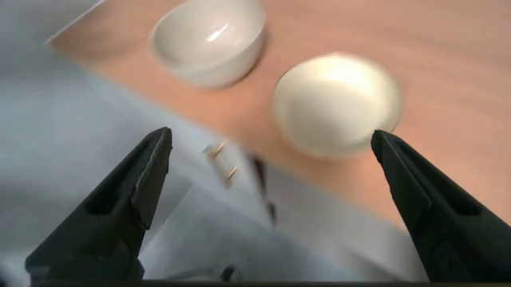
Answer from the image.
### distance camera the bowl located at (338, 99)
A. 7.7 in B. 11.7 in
B.

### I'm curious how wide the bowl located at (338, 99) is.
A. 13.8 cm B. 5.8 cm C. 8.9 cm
A.

